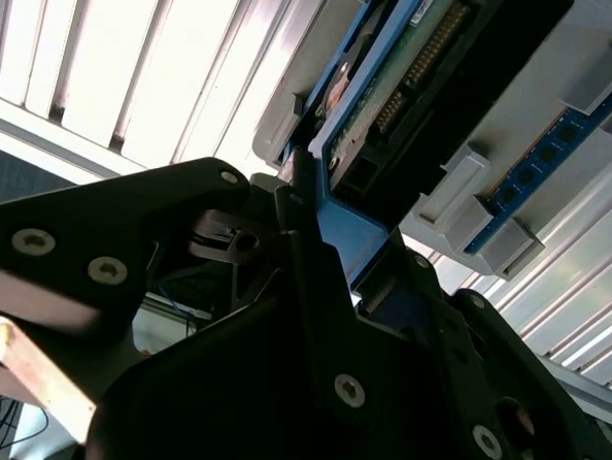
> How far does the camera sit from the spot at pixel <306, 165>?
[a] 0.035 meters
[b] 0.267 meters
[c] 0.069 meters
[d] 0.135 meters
[d] 0.135 meters
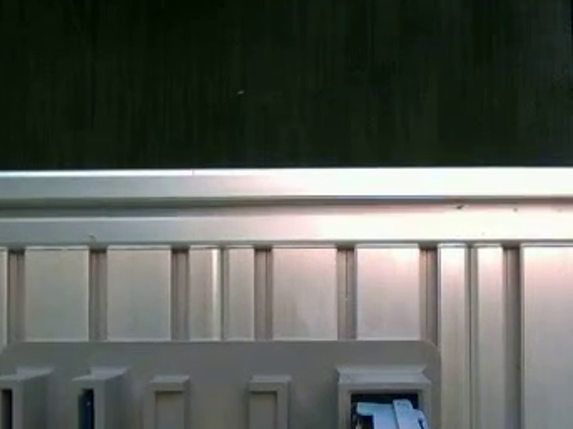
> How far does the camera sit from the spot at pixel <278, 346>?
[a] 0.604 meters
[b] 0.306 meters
[b] 0.306 meters
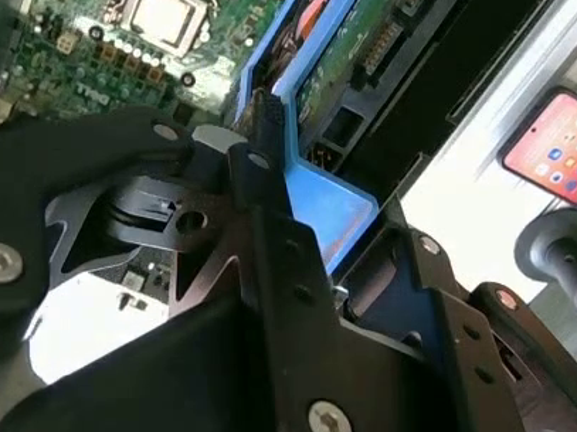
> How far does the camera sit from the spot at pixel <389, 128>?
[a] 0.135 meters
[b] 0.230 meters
[a] 0.135 meters
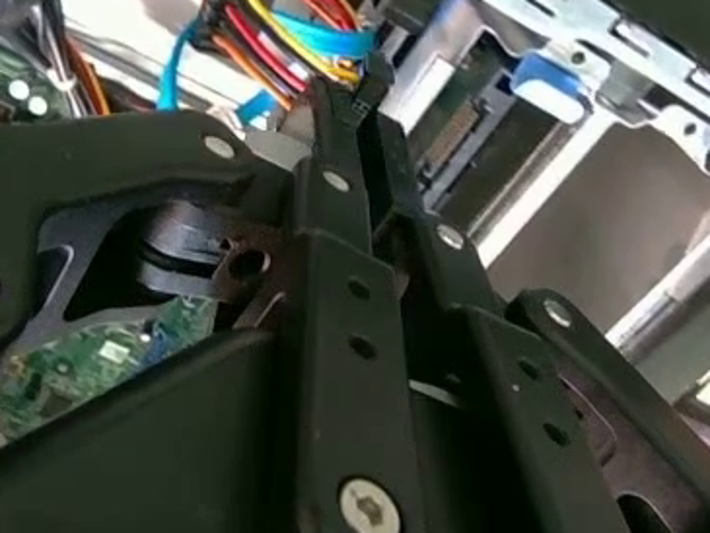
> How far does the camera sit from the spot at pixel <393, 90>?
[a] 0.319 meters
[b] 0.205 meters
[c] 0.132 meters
[b] 0.205 meters
